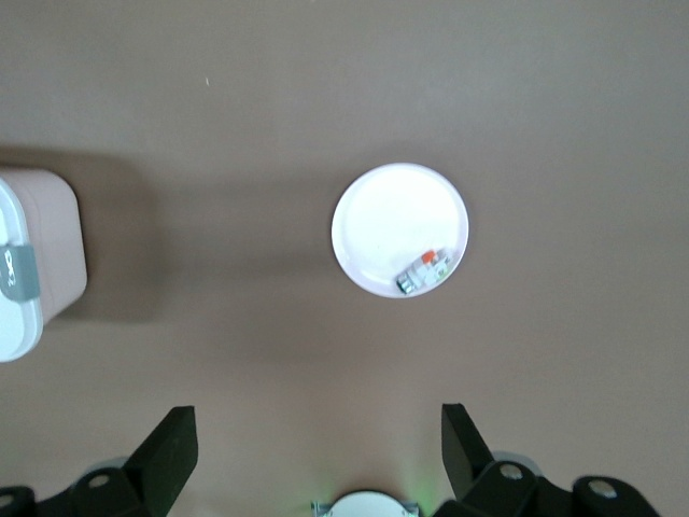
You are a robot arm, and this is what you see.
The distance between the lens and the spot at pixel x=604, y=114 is 52.6 cm.
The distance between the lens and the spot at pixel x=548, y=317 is 61.0 cm.
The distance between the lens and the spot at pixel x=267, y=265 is 60.6 cm.
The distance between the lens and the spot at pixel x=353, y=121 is 54.2 cm.
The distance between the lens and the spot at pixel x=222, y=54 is 52.5 cm.
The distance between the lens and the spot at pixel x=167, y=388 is 67.5 cm.
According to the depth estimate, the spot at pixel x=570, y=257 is 58.3 cm from the camera.
